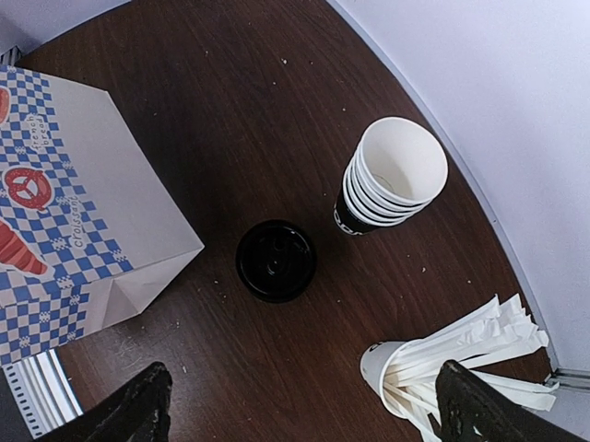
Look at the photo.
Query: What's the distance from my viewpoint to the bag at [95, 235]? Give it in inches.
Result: 8.5 in
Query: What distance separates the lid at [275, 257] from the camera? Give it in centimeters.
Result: 35.5 cm
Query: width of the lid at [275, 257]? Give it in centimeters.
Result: 8.8 cm
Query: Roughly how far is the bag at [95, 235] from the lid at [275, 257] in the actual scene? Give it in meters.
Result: 0.197 m
